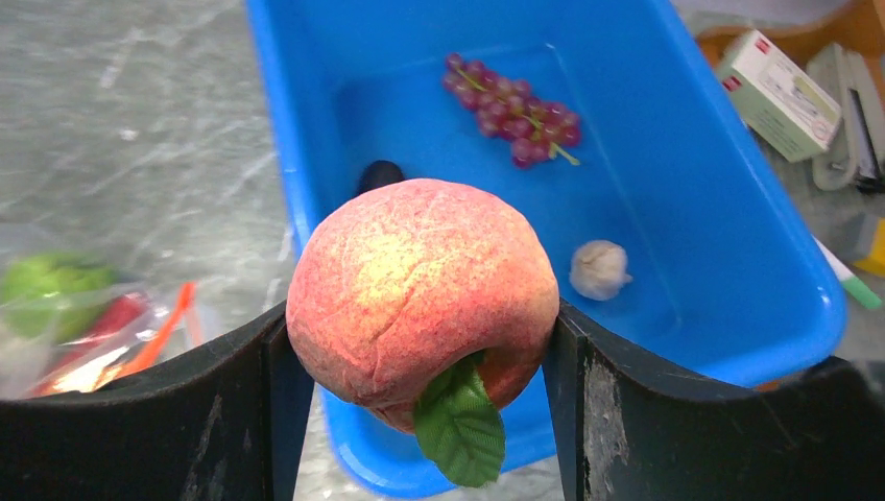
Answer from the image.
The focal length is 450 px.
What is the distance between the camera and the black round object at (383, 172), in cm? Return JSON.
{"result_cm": 37.7}
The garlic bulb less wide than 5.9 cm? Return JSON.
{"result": true}
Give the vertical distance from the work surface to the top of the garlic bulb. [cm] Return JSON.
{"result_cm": 4.2}
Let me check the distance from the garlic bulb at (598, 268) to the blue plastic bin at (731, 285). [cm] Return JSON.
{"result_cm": 9.1}
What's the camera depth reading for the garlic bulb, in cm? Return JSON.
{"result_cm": 35.3}
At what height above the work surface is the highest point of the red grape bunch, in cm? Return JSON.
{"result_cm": 4.0}
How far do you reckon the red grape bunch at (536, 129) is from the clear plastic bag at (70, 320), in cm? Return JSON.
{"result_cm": 39.7}
